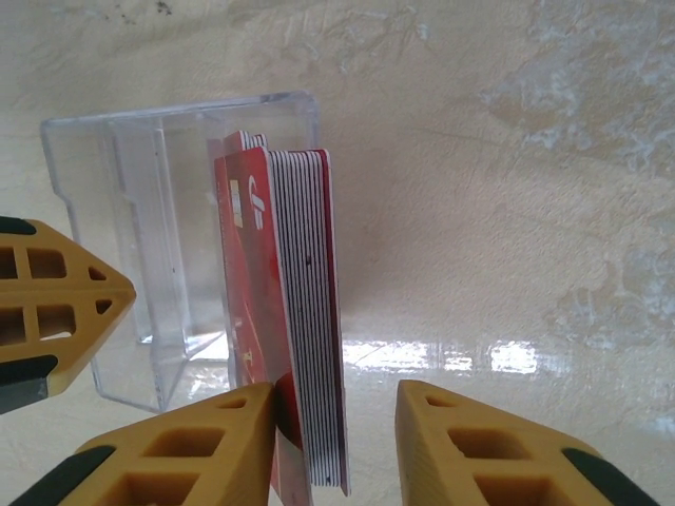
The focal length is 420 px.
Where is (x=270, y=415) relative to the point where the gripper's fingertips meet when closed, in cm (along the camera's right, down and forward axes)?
(-1.4, 0.1, -0.7)

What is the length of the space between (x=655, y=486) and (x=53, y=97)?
0.992ft

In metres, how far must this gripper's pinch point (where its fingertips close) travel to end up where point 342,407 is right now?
0.006

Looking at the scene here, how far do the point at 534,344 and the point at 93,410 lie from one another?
228 millimetres

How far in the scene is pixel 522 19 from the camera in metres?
0.136

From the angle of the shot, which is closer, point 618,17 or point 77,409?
point 618,17

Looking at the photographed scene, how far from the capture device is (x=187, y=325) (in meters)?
0.197

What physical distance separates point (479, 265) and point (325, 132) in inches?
3.09

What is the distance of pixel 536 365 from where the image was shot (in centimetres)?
16.5

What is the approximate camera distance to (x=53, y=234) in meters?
0.133

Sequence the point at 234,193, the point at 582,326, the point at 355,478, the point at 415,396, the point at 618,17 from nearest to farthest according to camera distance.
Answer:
the point at 415,396 → the point at 234,193 → the point at 618,17 → the point at 582,326 → the point at 355,478

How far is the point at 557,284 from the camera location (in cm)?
15.5

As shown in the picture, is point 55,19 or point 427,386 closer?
point 427,386

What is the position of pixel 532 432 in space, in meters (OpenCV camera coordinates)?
(0.033, 0.030, 0.068)

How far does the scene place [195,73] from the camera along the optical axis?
16.6cm

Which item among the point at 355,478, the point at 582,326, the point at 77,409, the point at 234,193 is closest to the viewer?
the point at 234,193

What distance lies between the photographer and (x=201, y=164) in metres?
0.174

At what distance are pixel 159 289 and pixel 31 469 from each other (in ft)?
0.542

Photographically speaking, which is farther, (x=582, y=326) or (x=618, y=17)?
(x=582, y=326)

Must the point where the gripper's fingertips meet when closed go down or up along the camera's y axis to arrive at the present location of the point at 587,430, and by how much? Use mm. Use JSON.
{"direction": "down", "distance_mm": 39}

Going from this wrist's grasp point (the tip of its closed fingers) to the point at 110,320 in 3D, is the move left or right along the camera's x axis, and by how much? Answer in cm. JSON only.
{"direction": "left", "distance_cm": 7.4}

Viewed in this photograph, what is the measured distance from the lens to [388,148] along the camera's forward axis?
0.513ft

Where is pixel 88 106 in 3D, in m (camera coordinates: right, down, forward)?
(-0.108, -0.063, 0.181)

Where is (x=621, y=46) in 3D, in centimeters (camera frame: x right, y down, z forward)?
(9.2, -6.5, 13.2)

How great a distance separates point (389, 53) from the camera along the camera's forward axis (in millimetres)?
148

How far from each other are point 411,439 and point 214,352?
0.142 metres

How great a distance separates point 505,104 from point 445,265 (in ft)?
0.202
